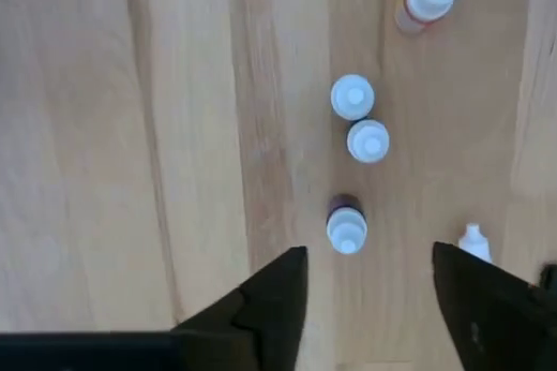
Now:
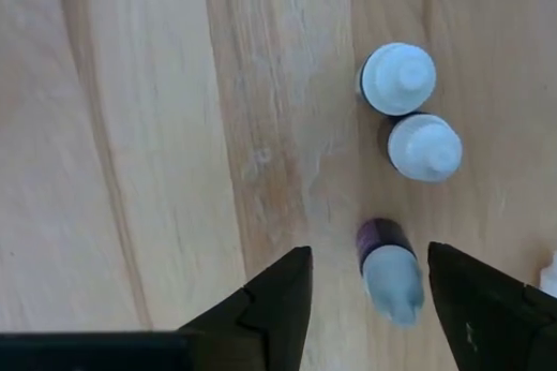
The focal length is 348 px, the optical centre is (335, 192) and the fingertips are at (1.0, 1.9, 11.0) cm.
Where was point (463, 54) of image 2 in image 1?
[404, 82]
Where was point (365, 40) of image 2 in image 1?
[338, 69]
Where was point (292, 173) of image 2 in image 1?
[284, 158]
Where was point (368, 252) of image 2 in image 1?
[332, 212]
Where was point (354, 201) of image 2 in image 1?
[326, 180]
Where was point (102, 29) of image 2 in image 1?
[159, 54]
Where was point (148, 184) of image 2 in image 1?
[180, 163]
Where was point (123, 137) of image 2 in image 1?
[166, 129]
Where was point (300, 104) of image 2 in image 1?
[292, 109]
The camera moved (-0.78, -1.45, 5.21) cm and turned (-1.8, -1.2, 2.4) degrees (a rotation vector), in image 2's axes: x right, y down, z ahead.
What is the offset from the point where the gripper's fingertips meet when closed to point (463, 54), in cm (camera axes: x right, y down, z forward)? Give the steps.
Match in image 1: (404, 82)
Lens distortion: small
Corrected for the turn = (404, 82) rotated by (1.8, 1.2, -2.4) degrees = (407, 66)
Parallax in x = 407 − 463 = -56 px
Pixels from centre = 407 − 335 = 72 px
Depth = (focal length × move right − pixels from centre × move ahead) / parallax = (348 × (-0.78) − 72 × 5.21) / (-56) = (-271.44 − 375.12) / (-56) = -646.56 / (-56) = 11.5 cm
Right of the camera = (x − centre x) × depth / focal length = (463 − 335) × 11.5 / 348 = 4.2 cm
Down from the camera = (y − centre y) × depth / focal length = (54 − 192) × 11.5 / 348 = -4.6 cm
Offset = (right, down, depth) − fingertips = (4.2, -4.6, 11.5) − (1.0, 1.9, 11.0) = (3.2, -6.5, 0.5) cm
Between the fingers? no
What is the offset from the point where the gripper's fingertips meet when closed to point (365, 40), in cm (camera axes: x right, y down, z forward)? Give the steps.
Match in image 1: (338, 69)
Lens distortion: small
Corrected for the turn = (338, 69) rotated by (1.8, 1.2, -2.4) degrees = (340, 56)
Parallax in x = 340 − 365 = -25 px
Pixels from centre = 340 − 335 = 5 px
Depth = (focal length × move right − pixels from centre × move ahead) / parallax = (348 × (-0.78) − 5 × 5.21) / (-25) = (-271.44 − 26.05) / (-25) = -297.49 / (-25) = 11.9 cm
Right of the camera = (x − centre x) × depth / focal length = (365 − 335) × 11.9 / 348 = 1.0 cm
Down from the camera = (y − centre y) × depth / focal length = (40 − 192) × 11.9 / 348 = -5.2 cm
Offset = (right, down, depth) − fingertips = (1.0, -5.2, 11.9) − (1.0, 1.9, 11.0) = (0.0, -7.1, 0.9) cm
Between the fingers? no
